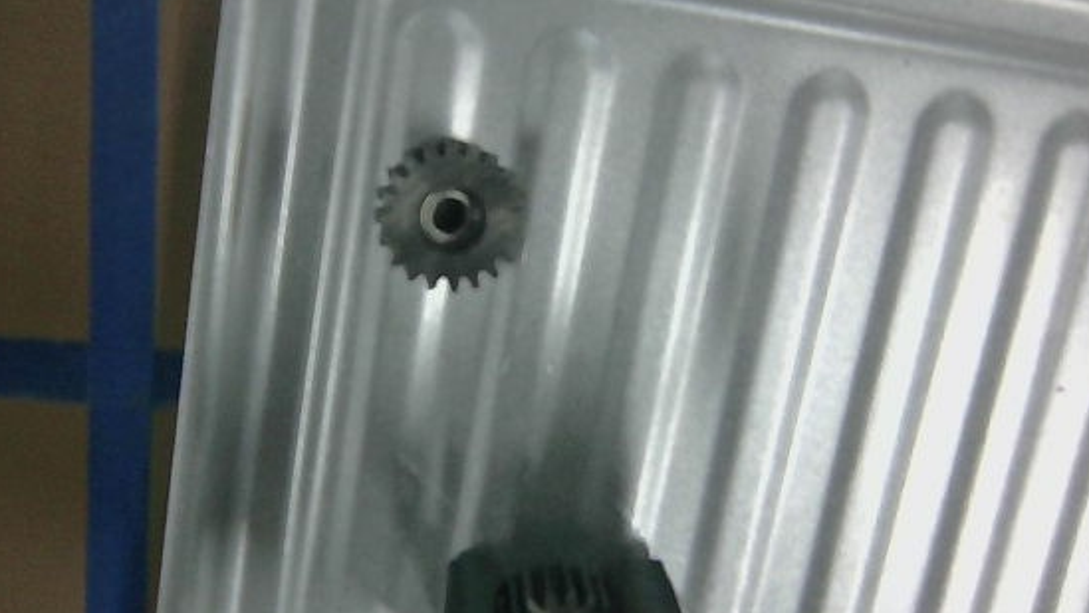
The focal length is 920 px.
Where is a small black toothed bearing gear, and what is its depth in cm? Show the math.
Location: (451, 205)
Endpoints: (414, 147), (483, 272)
Span in pixels = sqrt((483 - 414)^2 + (272 - 147)^2) = 143 px
Real span ≈ 2.2 cm
Distance from the camera = focal length * real span / span in pixels = 920 * 2.2 / 143 = 14.2 cm
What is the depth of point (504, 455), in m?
0.160
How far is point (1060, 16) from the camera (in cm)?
15.1
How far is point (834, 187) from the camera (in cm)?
15.4
